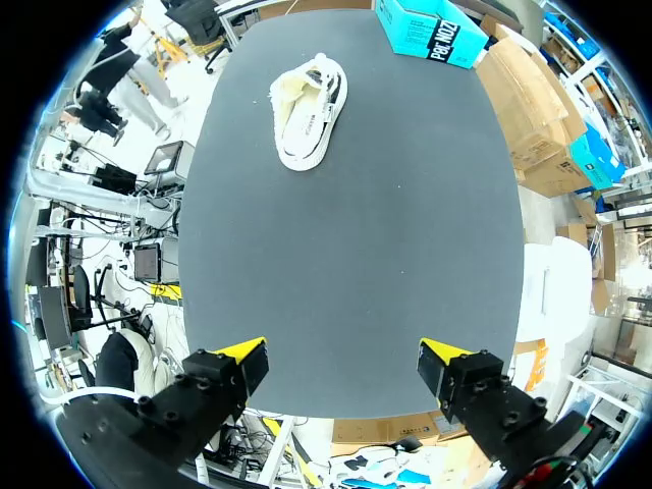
How far from the shoe at (x=307, y=113) is the dark table at (x=357, y=225)? Reply in plain English. My estimate is 21.3 cm.
Measure how far pixel (x=263, y=370) and pixel (x=233, y=147) are from each other. Reply in plain English. I get 40.0 cm.
what is distance between pixel (x=366, y=384) and pixel (x=350, y=373)
Reply in plain English. The distance is about 3.7 cm.
Depth reading at pixel (x=318, y=285)? Reply in plain English. Looks like 33.2 cm.
What depth would a depth sensor at the camera report for pixel (x=350, y=373)? Reply in plain English. About 33.1 cm from the camera.
Find the distance between the dark table at (x=357, y=225) and the camera. Reply in plain English. Its depth is about 33.0 cm.
The shoe at (x=307, y=113) is it farther from camera than pixel (x=263, y=370)? Yes.
Camera distance of pixel (x=233, y=147)? Reply in plain English. The camera is 33.8 cm from pixel (x=233, y=147).
